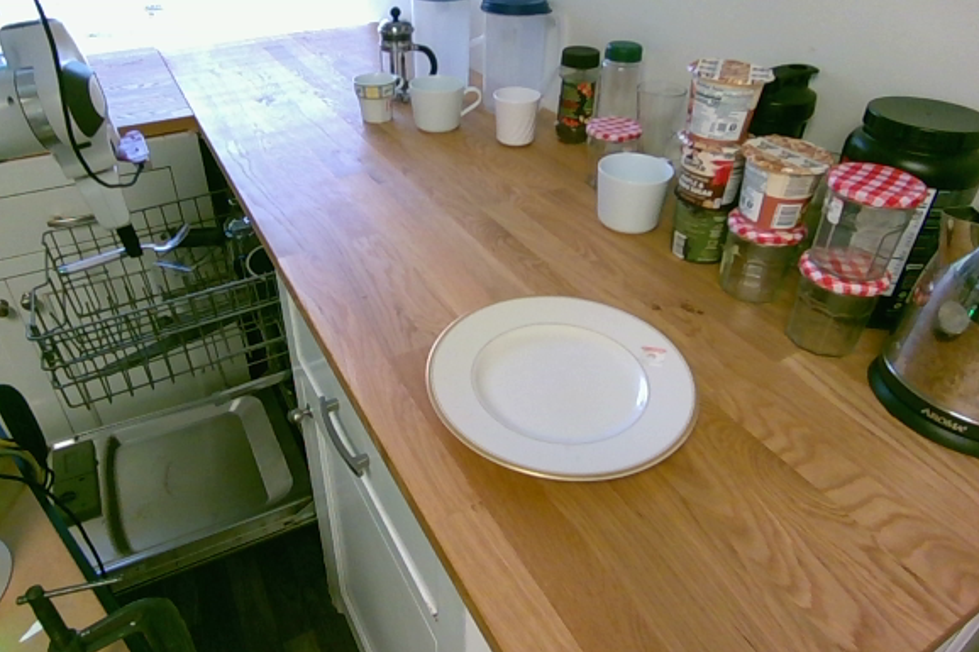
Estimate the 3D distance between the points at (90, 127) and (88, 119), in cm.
1.3
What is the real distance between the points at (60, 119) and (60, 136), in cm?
2.5
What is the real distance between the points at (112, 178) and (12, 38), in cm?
19.0
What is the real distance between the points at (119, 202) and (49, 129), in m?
0.14
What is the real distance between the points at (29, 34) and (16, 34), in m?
0.01
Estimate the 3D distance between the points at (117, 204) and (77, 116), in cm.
14.2
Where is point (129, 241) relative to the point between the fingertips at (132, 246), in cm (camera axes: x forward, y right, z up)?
-1.9, 0.4, 0.7
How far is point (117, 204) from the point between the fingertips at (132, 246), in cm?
15.9
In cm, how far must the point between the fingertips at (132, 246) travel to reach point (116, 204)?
16.0
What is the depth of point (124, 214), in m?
0.88
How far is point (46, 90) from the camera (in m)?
0.74
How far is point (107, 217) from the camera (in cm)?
86.8
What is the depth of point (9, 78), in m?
0.73
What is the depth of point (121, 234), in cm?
97.5
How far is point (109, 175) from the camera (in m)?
0.85
